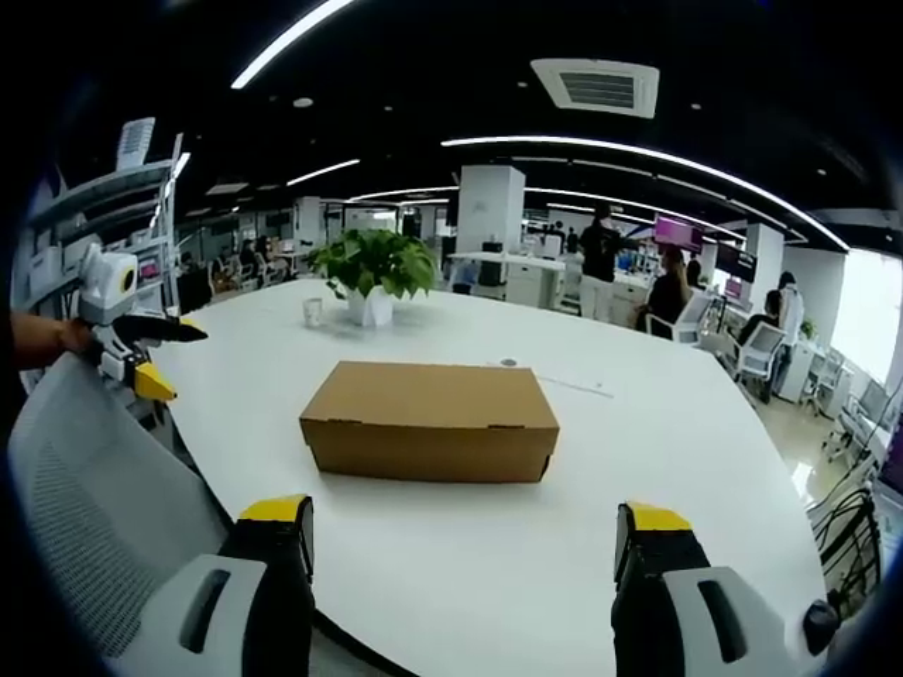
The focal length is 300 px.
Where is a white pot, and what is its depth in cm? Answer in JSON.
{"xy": [371, 310], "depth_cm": 84.6}
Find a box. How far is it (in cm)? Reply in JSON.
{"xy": [392, 422], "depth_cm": 30.9}
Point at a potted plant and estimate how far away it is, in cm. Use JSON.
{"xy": [371, 267], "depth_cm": 76.2}
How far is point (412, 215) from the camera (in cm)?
546.0
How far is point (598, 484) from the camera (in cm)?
34.4
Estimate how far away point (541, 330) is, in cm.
91.9
